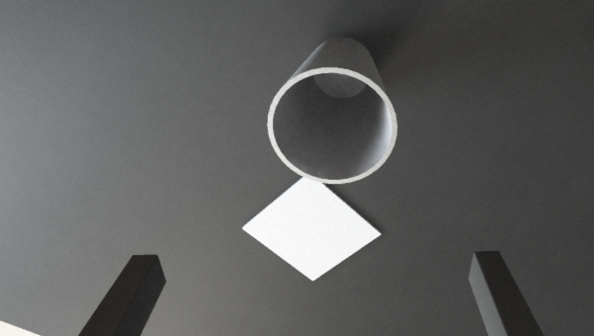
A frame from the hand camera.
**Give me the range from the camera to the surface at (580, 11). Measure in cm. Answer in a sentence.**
The surface at (580, 11) is at a depth of 27.7 cm.

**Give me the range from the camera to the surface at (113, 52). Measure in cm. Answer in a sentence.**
The surface at (113, 52) is at a depth of 35.4 cm.

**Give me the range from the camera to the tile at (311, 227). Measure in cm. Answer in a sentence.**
The tile at (311, 227) is at a depth of 42.2 cm.

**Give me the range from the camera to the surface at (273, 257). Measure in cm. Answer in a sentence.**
The surface at (273, 257) is at a depth of 45.5 cm.

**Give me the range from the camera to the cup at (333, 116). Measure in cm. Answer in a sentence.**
The cup at (333, 116) is at a depth of 31.7 cm.

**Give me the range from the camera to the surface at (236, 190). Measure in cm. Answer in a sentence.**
The surface at (236, 190) is at a depth of 41.3 cm.

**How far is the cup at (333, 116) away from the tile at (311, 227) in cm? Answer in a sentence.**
The direct distance between the cup at (333, 116) and the tile at (311, 227) works out to 14.7 cm.

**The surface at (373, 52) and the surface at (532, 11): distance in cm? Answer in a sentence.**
The segment joining the surface at (373, 52) and the surface at (532, 11) has a length of 12.4 cm.

